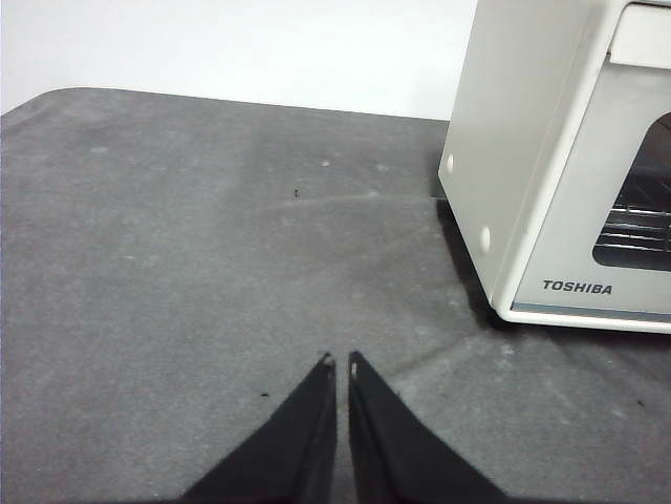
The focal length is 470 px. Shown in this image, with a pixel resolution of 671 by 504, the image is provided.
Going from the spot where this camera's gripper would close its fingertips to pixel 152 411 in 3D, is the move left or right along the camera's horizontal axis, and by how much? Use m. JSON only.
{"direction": "left", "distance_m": 0.095}

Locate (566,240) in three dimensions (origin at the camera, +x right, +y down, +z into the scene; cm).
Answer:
(11.9, -0.6, 25.4)

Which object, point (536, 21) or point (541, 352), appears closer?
point (536, 21)

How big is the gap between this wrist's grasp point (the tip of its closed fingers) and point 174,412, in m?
0.15

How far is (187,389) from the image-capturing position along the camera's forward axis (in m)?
0.25

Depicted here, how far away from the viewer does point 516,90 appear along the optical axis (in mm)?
275

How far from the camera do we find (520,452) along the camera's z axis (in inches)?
9.37

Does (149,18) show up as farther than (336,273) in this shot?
Yes

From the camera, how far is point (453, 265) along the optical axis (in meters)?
0.37

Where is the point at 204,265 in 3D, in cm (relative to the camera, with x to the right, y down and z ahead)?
(-9.9, 0.9, 34.2)

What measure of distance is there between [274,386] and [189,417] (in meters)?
0.04

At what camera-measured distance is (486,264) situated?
0.985 ft

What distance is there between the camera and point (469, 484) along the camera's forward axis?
0.07m

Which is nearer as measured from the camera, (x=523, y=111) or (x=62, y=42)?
(x=523, y=111)

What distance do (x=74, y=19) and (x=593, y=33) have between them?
2.124 feet

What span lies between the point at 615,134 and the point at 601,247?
6.7 centimetres

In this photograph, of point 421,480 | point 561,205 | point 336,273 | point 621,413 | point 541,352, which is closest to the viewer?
point 421,480

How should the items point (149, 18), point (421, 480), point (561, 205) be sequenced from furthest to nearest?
point (149, 18) → point (561, 205) → point (421, 480)

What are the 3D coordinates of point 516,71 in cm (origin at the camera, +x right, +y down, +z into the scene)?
(10.0, -10.5, 27.8)

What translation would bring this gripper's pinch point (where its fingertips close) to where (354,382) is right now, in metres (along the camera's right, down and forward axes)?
(0.001, -0.002, -0.022)

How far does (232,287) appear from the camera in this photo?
0.32 metres

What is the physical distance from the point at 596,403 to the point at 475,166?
168mm

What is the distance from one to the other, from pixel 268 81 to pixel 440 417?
21.58 inches

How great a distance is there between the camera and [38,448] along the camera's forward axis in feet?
0.70

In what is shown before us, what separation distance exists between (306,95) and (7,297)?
48.1 centimetres

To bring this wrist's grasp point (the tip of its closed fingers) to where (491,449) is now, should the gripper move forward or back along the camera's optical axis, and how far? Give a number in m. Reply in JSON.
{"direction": "forward", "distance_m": 0.114}

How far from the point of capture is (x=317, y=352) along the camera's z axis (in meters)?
0.28
